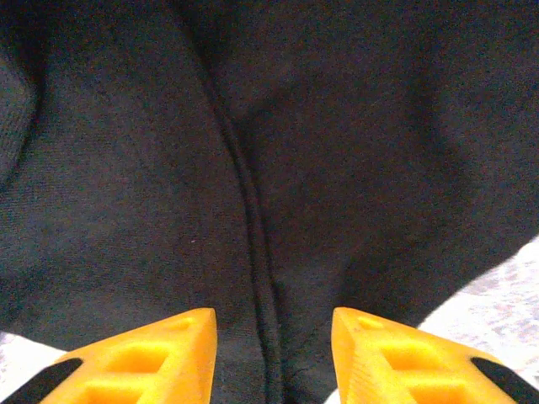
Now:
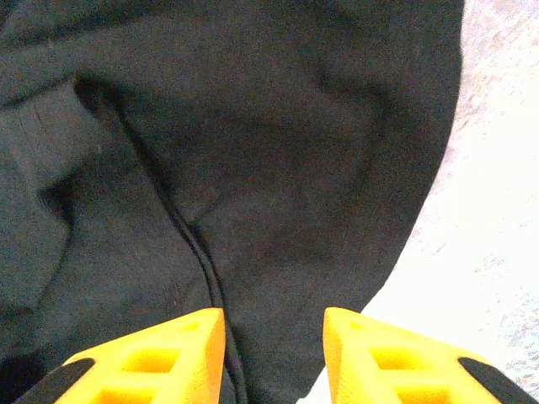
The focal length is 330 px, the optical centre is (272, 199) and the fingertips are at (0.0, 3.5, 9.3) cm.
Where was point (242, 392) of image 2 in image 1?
[276, 368]
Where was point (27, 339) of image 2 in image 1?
out of view
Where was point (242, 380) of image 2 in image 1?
[277, 352]
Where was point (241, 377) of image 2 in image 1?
[276, 349]
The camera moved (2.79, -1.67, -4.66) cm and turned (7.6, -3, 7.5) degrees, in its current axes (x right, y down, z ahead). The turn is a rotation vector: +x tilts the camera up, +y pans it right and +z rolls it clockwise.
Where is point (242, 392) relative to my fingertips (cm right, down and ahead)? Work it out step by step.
Match in image 1: (276, 368)
Lens distortion: small
Corrected for the turn = (276, 368) rotated by (-7.6, 3, -7.5) degrees = (321, 425)
Disparity in x = 321 - 242 = 79 px
Pixels from centre = 321 - 272 = 49 px
Depth = (focal length · move right - pixels from centre · move ahead) / disparity = (330 · 2.79 - 49 · (-4.66)) / 79 = (920.7 - (-228.34)) / 79 = 1149.04 / 79 = 14.5 cm
Right of the camera = (x - centre x) · depth / focal length = (242 - 272) · 14.5 / 330 = -1.3 cm
Down from the camera = (y - centre y) · depth / focal length = (392 - 199) · 14.5 / 330 = 8.5 cm
Offset = (right, down, depth) - fingertips = (-1.3, 8.5, 14.5) - (0.0, 3.5, 9.3) = (-1.3, 5.0, 5.2) cm
Would the fingertips close on that exact spot? no
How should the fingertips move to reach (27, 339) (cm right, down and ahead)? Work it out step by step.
Match in image 1: out of view, so can't triangulate
Estimated depth ≈ 15.9 cm
Right of the camera ≈ -12.0 cm
Down from the camera ≈ 6.8 cm
Offset = (right, down, depth) - fingertips = (-12.0, 6.8, 15.9) - (0.0, 3.5, 9.3) = (-12.0, 3.3, 6.6) cm
Would the fingertips close on that exact spot? no
